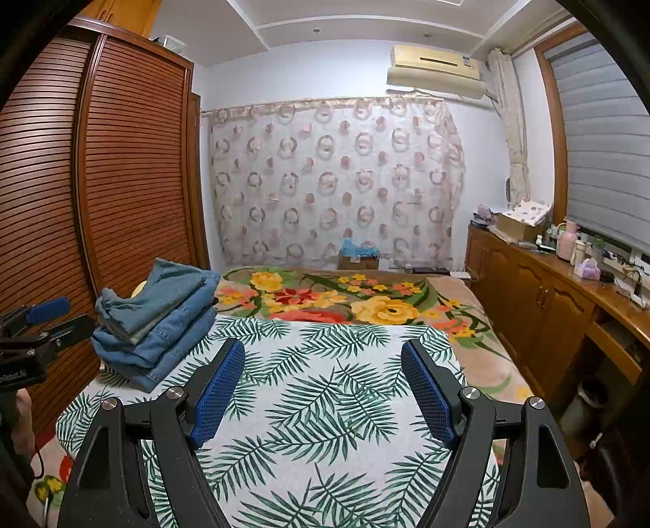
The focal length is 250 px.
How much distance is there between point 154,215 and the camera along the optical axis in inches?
38.43

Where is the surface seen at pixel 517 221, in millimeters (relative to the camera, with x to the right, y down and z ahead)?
(1320, -394, 1303)

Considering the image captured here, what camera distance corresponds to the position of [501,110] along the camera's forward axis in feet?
4.422

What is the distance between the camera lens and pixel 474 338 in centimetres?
86.1

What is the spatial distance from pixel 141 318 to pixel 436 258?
85.32 inches

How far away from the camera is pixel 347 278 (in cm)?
146.4

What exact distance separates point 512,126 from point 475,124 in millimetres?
361

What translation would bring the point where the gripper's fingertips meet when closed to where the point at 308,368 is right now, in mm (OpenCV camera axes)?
(-22, 117, 297)

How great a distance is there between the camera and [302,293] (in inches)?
50.70

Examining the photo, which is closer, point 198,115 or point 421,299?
point 421,299

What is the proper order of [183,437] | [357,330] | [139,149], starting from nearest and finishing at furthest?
[183,437] → [357,330] → [139,149]

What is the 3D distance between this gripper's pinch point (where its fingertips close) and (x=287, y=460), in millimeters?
231

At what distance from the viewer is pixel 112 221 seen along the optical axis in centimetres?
72.2

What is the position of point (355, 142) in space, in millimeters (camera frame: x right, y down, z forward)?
(286, -1118, 1842)

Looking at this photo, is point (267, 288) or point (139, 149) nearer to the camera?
point (139, 149)

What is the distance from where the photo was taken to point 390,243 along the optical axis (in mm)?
2088

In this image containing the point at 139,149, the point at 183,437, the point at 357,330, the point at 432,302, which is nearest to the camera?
the point at 183,437

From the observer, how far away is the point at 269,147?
76.93 inches

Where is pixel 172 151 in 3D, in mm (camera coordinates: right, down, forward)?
(-757, -659, 1021)

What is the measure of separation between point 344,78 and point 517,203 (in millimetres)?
1730

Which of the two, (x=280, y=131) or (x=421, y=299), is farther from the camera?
(x=280, y=131)

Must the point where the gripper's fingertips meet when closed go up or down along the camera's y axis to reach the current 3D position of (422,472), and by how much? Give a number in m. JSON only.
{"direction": "down", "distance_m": 0.194}

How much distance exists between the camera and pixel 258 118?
6.127 feet

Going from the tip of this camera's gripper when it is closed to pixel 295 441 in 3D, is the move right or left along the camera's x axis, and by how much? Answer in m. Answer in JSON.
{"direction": "left", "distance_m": 0.034}

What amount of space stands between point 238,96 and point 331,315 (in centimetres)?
212.4

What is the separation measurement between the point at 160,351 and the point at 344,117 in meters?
2.079

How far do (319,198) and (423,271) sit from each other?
1043 millimetres
